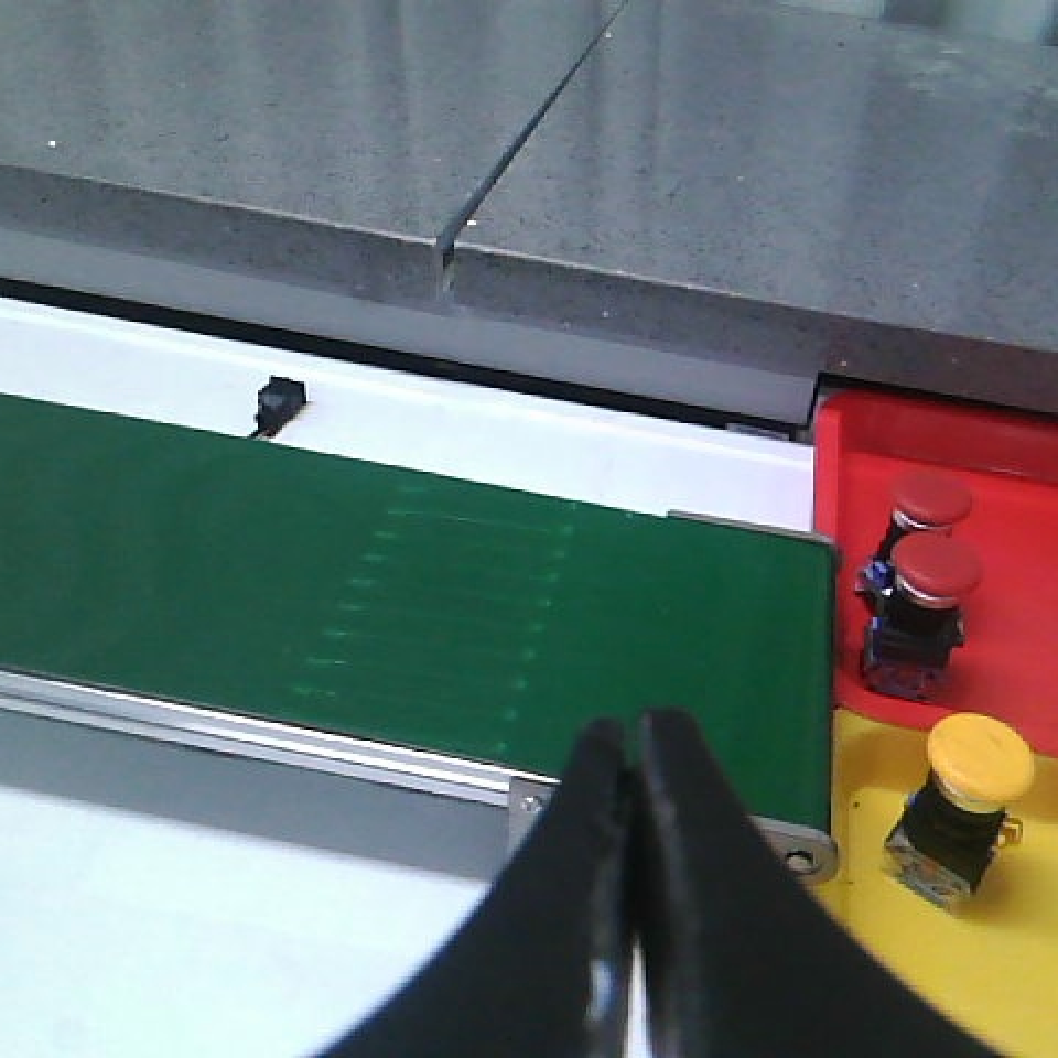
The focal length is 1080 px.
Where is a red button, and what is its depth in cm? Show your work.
Location: (940, 567)
Edge pixels: (897, 546), (974, 584)
Size in the image = √((974 − 897)² + (584 − 546)²) = 86 px
True size ≈ 3.5 cm
Distance from the camera = focal length × true size / size in the image = 1080 × 3.5 / 86 = 44.0 cm
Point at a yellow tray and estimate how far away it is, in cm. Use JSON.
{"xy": [1023, 968], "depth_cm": 40.5}
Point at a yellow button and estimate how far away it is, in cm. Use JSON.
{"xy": [979, 759], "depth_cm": 38.4}
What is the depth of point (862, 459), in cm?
64.5
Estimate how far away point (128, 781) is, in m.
0.43
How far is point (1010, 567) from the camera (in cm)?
58.2
